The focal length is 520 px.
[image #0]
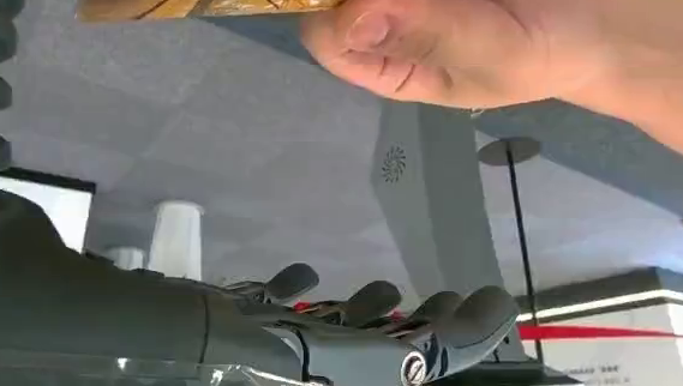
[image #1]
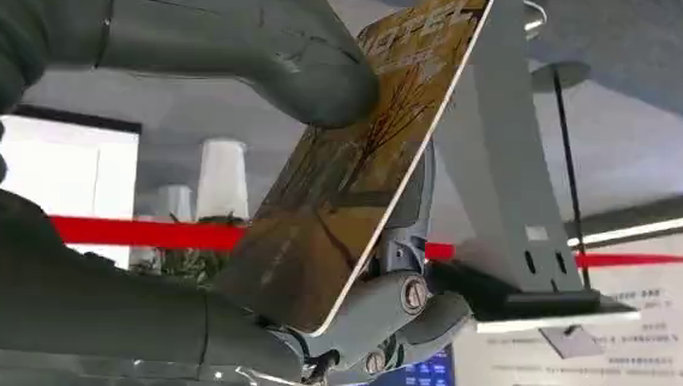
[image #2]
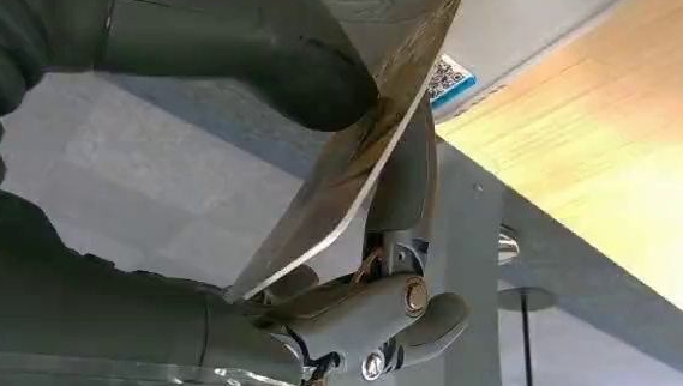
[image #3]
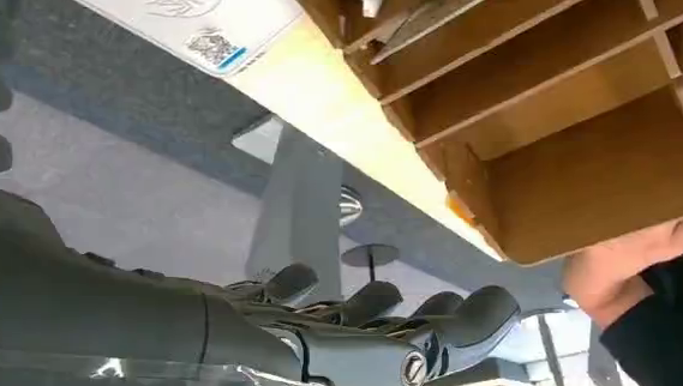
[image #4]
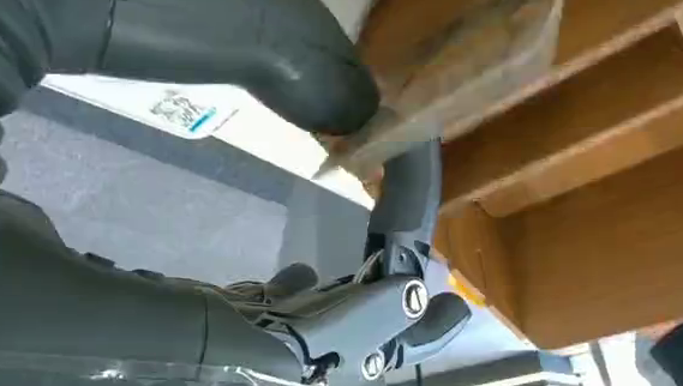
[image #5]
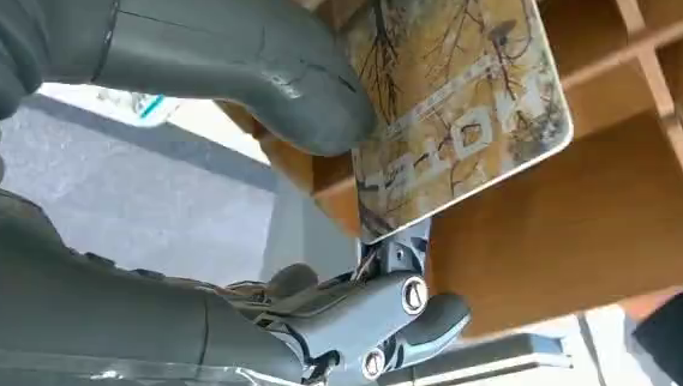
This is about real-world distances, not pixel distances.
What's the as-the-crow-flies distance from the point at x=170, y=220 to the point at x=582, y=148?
2.05 m
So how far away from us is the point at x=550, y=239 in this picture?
0.20 m
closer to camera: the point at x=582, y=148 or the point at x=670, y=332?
The point at x=582, y=148
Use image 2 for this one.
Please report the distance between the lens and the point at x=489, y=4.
0.12 m
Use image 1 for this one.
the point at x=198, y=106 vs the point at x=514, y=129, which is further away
The point at x=198, y=106
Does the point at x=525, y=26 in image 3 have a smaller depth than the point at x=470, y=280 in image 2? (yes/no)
Yes
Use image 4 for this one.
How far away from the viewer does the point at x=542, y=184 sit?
0.22 m
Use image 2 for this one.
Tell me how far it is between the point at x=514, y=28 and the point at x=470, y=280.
1.19 m
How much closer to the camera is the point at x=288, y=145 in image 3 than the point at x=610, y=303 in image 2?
0.56 m
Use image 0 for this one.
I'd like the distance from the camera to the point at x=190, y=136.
2.16 m
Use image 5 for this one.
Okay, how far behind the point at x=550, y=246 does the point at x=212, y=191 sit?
1.73 m
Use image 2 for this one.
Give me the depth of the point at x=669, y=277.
0.28 m
